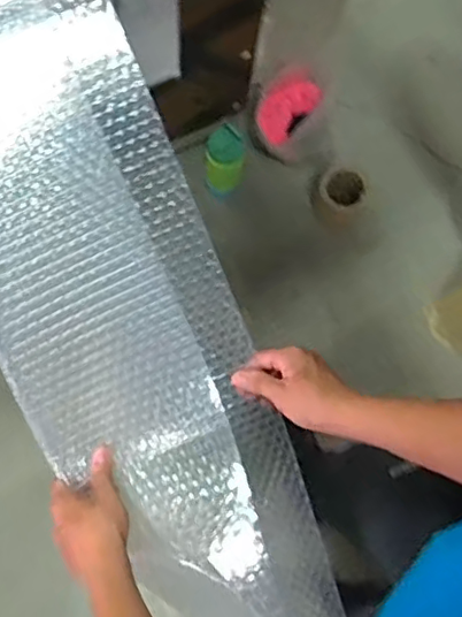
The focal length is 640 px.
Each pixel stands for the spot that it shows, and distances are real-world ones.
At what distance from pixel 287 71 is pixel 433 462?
2.816ft

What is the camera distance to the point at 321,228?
1.342m

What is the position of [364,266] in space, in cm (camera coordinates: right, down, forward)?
(26.7, -9.7, 134.9)

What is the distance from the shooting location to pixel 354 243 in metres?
1.337

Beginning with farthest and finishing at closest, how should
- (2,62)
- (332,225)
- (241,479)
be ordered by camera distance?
(332,225), (241,479), (2,62)

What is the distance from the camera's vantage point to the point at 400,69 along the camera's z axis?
4.649 feet

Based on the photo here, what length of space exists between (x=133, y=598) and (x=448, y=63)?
4.166 ft

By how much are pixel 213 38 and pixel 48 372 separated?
0.546 meters

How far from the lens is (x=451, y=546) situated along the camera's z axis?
0.435 metres

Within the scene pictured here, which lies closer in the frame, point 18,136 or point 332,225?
point 18,136

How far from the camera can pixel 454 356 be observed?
1.349m

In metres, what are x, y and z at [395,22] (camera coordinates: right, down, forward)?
(0.358, -0.628, 1.359)

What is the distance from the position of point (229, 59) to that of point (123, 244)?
1.731ft

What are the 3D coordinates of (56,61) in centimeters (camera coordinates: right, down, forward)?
(-15.0, -21.3, 51.3)

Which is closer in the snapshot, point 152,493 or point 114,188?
point 114,188

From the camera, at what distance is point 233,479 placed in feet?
2.026

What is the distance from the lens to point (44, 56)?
510mm

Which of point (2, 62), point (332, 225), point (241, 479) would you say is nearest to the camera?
point (2, 62)

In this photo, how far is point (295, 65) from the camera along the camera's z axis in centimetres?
116.0

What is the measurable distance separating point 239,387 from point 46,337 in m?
0.191

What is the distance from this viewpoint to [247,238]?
4.436 feet

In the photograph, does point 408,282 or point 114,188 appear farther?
point 408,282

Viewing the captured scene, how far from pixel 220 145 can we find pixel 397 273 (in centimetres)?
45.3
